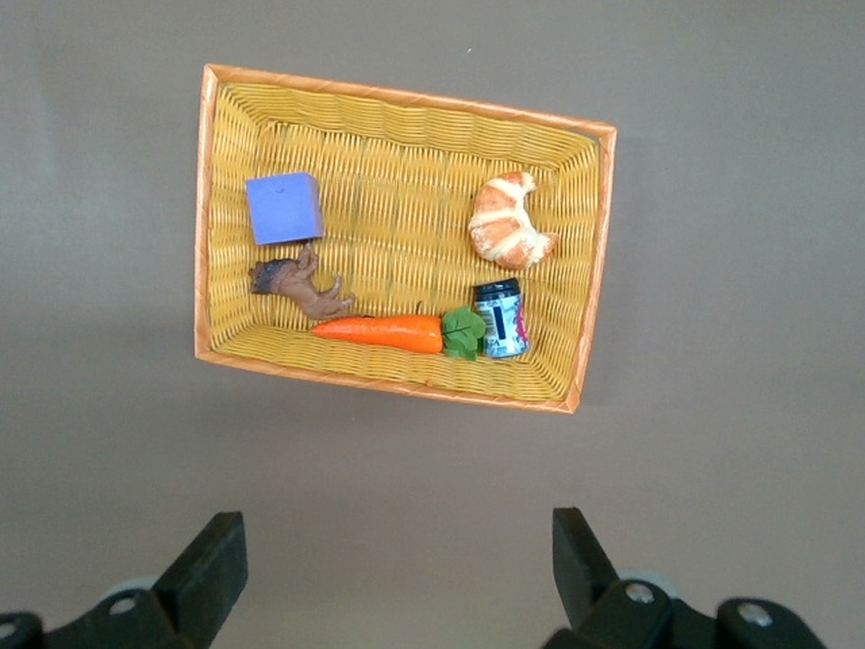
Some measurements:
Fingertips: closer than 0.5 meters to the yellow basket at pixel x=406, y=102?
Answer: yes
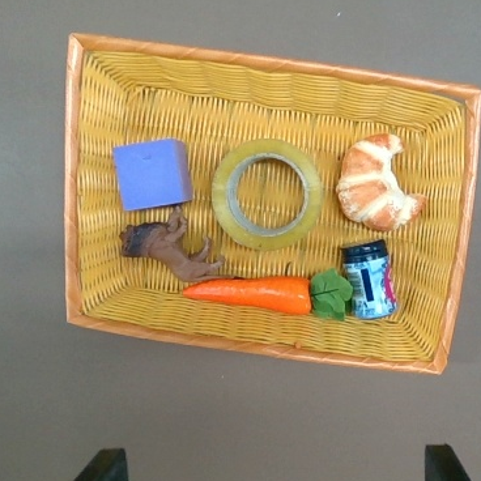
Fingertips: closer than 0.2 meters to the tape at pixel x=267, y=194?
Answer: no
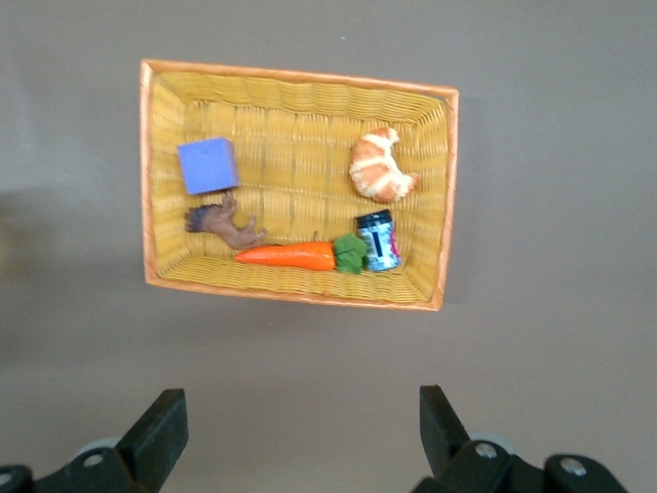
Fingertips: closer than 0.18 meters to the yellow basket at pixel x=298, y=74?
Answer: no
